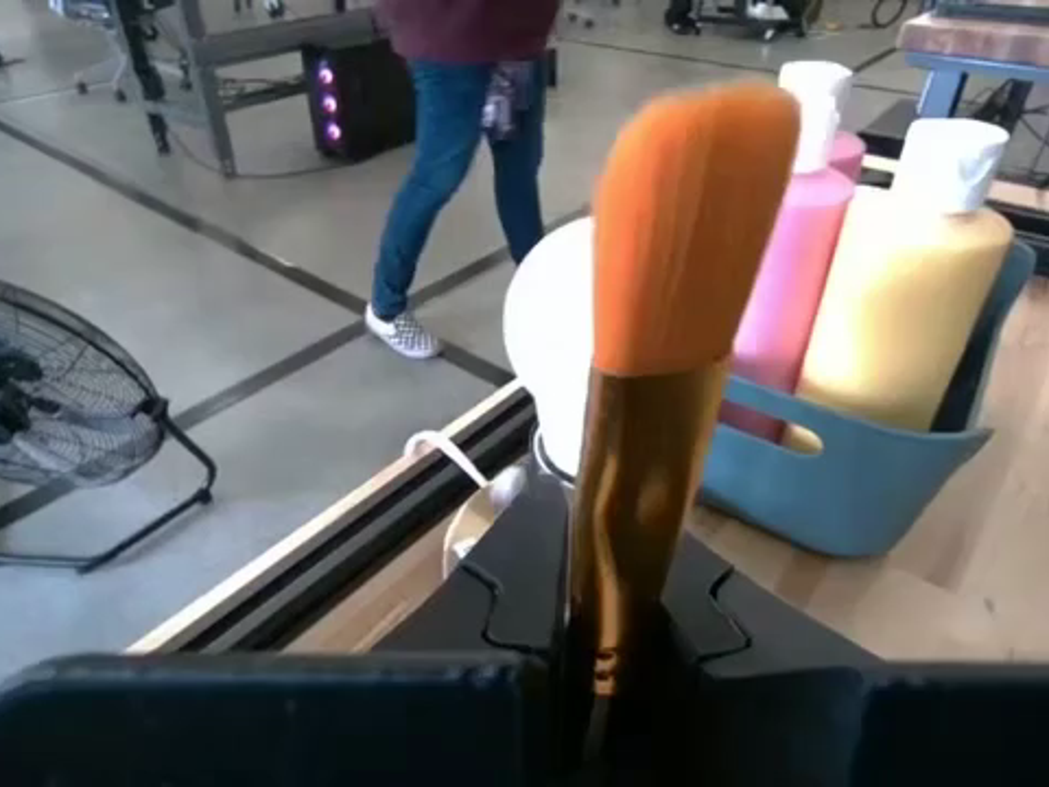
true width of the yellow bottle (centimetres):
4.8
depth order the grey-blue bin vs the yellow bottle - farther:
grey-blue bin
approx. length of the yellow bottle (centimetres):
10.0
